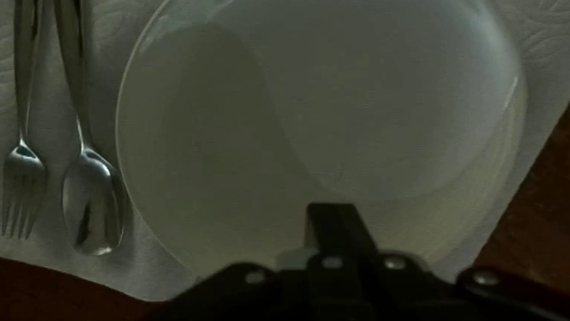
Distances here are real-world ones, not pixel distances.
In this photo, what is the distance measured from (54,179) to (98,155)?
0.111ft

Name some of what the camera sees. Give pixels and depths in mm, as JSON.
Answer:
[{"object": "spoon", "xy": [90, 202], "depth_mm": 327}, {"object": "plate", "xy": [322, 82], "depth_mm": 314}, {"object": "fork", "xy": [25, 184], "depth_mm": 322}]

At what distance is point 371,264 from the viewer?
0.429 ft

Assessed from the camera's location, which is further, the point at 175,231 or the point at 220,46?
the point at 175,231

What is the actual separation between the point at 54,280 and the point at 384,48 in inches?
10.24

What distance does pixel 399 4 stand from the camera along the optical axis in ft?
0.986

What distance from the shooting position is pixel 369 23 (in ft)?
0.993

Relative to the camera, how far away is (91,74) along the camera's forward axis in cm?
29.5

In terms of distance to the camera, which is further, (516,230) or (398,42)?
(516,230)

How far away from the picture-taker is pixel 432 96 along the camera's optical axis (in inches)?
12.67

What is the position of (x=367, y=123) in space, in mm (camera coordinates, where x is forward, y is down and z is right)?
(327, -22, 47)

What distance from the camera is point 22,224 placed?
33.4 centimetres

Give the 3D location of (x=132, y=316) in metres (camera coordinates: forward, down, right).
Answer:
(0.380, 0.112, -0.109)

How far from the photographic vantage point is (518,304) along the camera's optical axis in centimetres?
11.5

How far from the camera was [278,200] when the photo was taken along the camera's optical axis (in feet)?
1.119

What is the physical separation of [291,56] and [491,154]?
0.132m

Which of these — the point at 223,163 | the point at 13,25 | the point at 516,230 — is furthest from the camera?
the point at 516,230

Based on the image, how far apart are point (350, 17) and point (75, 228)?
0.680ft
